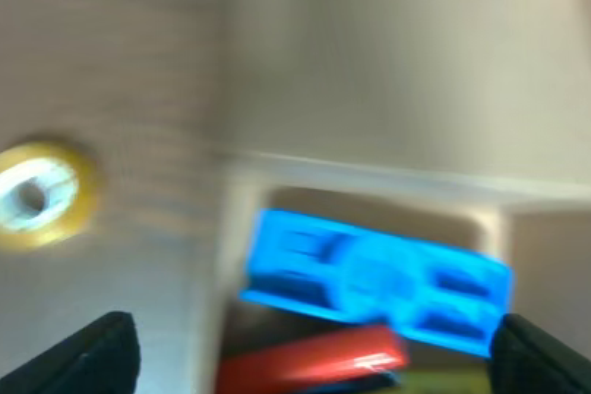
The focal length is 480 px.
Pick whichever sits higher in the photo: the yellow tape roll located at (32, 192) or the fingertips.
the yellow tape roll located at (32, 192)
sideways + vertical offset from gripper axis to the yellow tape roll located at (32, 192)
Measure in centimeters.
left: 15.5, then down: 5.5
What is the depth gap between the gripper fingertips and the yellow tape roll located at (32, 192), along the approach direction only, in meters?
0.161
